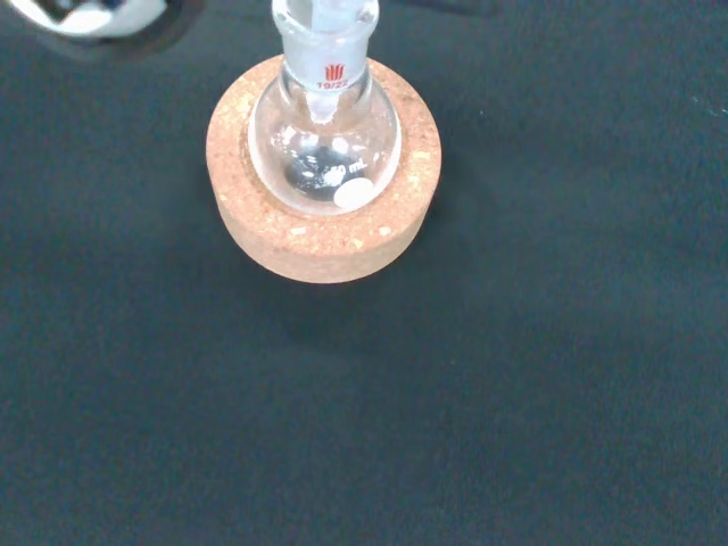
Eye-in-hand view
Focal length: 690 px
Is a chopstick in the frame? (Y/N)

N.

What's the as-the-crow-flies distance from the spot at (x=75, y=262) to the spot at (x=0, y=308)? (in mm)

Roughly 28mm.

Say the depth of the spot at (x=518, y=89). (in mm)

Roughly 281mm.

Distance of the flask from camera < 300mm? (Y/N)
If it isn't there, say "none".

Y.

